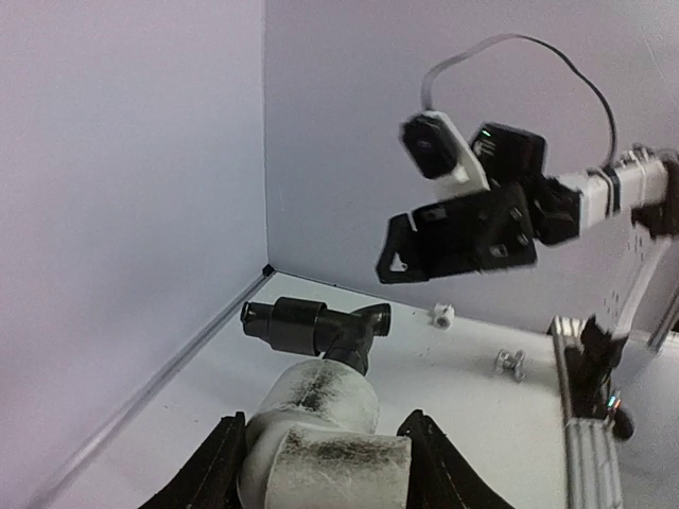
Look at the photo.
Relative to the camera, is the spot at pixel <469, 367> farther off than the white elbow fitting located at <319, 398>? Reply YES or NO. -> YES.
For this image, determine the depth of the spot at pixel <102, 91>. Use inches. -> 15.8 inches.
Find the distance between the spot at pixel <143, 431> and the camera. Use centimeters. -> 48.8 centimeters.
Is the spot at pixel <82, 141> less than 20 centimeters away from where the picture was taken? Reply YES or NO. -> NO.
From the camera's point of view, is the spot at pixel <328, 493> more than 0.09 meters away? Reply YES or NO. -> NO.
